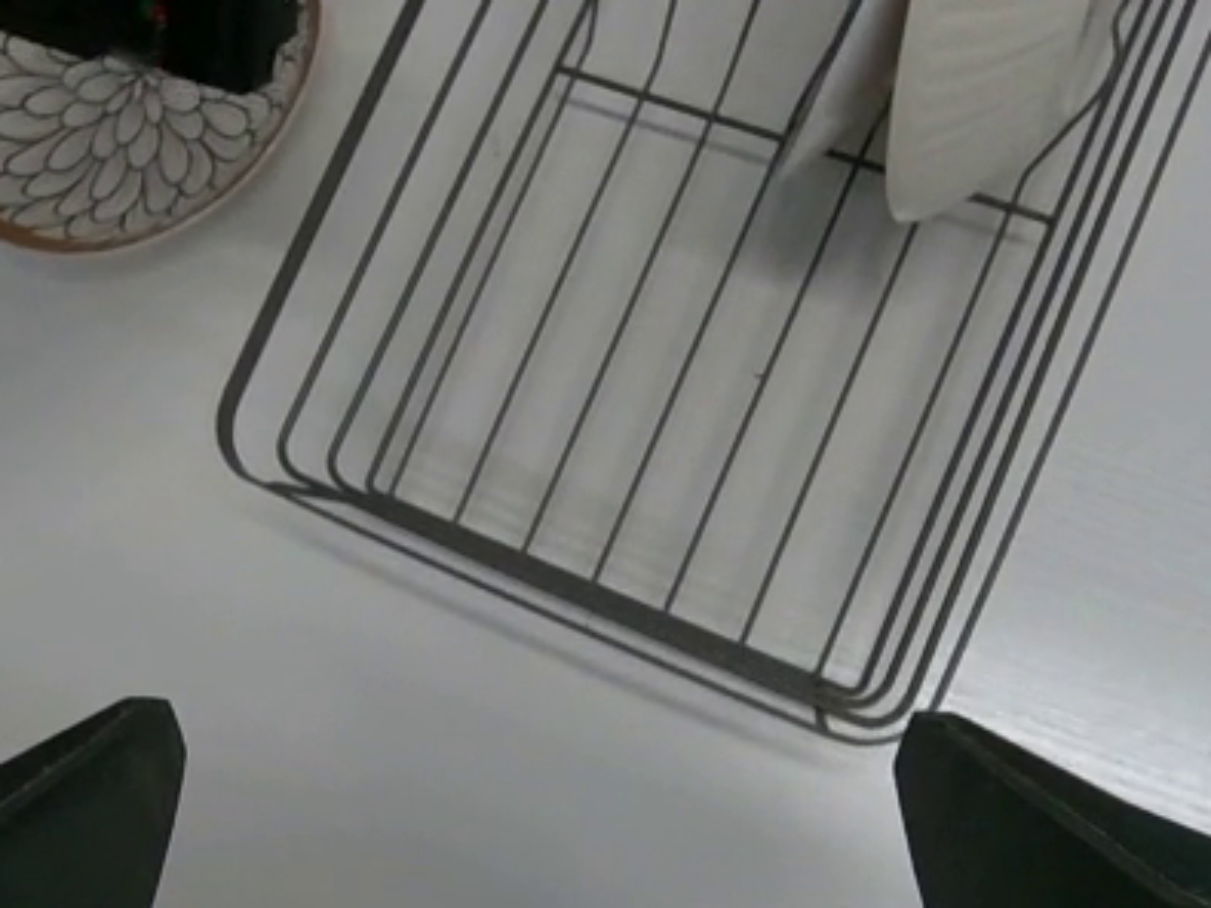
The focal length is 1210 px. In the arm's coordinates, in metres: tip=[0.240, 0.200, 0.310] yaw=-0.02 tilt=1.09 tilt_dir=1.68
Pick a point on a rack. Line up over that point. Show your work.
Rack: pixel (642, 378)
Where the gripper would land: (737, 795)
Error right in the image ~ -0.031 m
Error up in the image ~ 0.164 m
Image right, in the arm's axes = (cos(yaw), sin(yaw)) = (cos(-0.02), sin(-0.02)) = (1.000, -0.020)
Image up, in the arm's axes = (-sin(yaw), cos(yaw)) = (0.020, 1.000)
Move = error right * image right + error up * image up = -0.031 * (1.000, -0.020) + 0.164 * (0.020, 1.000) = (-0.028, 0.165) m
Goal = tip + move = (0.240, 0.200) + (-0.028, 0.165) = (0.212, 0.365) m
Distance to move = sqrt((-0.028)**2 + 0.165**2) = 0.167 m
Lined up before the move (within 0.02 m)? 0.167 >= 0.02, so no
